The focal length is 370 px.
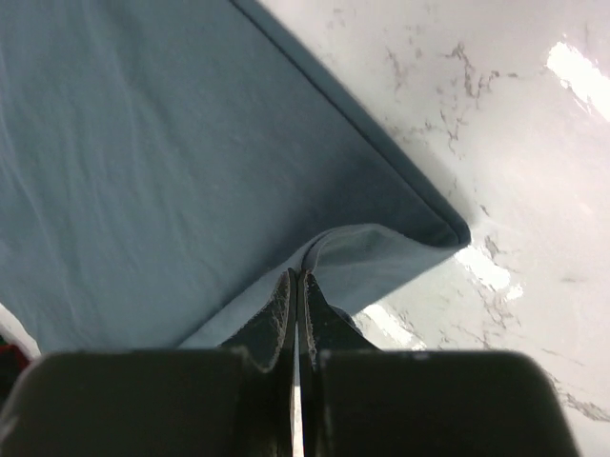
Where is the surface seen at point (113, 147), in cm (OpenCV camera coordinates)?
(-15.0, -6.5, 29.4)

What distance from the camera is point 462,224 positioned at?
0.645 ft

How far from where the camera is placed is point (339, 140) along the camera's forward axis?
0.675 feet

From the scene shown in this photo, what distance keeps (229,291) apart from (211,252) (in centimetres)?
3.8

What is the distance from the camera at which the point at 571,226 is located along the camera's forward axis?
17.4cm

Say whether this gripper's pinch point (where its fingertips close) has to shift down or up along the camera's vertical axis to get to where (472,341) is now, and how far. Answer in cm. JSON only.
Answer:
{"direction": "down", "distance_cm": 4.8}

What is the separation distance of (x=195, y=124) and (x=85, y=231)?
20.8cm

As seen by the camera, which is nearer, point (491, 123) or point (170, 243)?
point (491, 123)

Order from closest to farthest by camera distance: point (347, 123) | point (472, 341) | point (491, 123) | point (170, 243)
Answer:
point (491, 123)
point (347, 123)
point (472, 341)
point (170, 243)

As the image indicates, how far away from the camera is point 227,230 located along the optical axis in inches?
11.00

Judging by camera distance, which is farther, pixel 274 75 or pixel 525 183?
pixel 274 75

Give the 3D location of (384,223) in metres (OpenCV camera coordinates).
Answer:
(0.047, -0.004, 0.217)

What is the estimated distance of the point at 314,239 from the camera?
183 millimetres

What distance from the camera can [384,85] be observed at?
0.182 meters

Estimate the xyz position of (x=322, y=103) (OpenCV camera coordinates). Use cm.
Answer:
(1.0, -6.8, 20.1)

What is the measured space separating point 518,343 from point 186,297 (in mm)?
266

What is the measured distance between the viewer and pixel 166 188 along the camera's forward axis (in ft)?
0.948

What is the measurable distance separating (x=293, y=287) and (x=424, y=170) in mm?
108

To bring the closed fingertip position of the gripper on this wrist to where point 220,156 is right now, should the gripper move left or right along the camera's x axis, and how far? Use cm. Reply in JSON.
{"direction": "left", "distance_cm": 5.3}

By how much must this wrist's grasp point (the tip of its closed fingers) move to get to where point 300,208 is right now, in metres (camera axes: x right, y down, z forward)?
(0.000, -0.034, 0.090)

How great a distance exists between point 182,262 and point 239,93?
0.536 feet

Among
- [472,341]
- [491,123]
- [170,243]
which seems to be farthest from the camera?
[170,243]

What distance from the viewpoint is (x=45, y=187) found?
369mm

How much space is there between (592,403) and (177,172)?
0.990 feet

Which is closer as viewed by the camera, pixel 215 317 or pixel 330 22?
pixel 330 22

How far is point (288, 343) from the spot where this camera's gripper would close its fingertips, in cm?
6.8

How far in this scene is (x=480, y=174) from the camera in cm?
18.2
